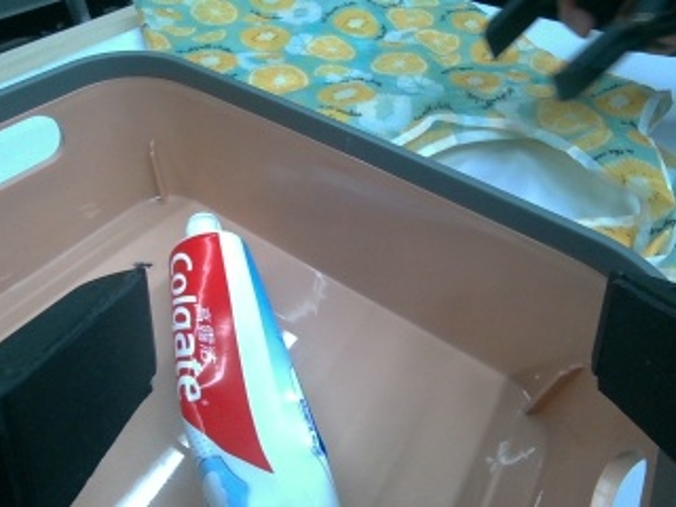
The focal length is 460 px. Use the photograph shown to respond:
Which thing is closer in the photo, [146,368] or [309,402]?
[146,368]

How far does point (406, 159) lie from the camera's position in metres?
0.18

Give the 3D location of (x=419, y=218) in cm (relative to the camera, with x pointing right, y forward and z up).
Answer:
(3.3, 18.6, 1.4)

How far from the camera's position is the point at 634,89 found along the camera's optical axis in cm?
38.2

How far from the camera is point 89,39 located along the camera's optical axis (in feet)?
1.54

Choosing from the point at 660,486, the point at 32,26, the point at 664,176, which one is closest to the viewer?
the point at 660,486

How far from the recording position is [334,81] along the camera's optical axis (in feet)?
1.27

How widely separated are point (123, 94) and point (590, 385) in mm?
239

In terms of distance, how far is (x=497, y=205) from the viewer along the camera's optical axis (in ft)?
0.54

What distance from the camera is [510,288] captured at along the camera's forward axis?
181 mm

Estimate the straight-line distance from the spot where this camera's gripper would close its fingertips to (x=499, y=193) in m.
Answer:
0.08

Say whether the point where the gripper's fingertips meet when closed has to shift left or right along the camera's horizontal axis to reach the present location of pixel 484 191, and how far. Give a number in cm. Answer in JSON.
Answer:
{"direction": "right", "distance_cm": 4.4}

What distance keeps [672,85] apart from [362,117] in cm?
30.5

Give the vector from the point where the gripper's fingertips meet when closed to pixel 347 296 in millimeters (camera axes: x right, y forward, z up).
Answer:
(-3, 125, -15)

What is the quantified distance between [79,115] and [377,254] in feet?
0.51

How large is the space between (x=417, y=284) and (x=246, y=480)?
0.357 ft

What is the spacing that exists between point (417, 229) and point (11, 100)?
0.572 ft

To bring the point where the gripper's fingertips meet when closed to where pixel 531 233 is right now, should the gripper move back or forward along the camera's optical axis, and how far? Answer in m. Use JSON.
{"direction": "forward", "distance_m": 0.047}

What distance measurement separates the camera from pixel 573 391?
179 millimetres

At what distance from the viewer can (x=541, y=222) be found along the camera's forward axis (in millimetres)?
159

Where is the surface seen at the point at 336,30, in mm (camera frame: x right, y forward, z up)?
(-1, 447, 218)

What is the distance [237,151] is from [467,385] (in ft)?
0.51

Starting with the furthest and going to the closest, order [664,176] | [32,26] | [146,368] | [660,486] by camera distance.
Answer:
1. [32,26]
2. [664,176]
3. [660,486]
4. [146,368]

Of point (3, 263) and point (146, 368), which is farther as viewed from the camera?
point (3, 263)

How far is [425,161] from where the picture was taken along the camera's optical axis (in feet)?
0.57

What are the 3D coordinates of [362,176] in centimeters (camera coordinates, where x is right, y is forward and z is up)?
(1.0, 18.9, 3.2)

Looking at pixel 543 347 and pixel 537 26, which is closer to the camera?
pixel 543 347
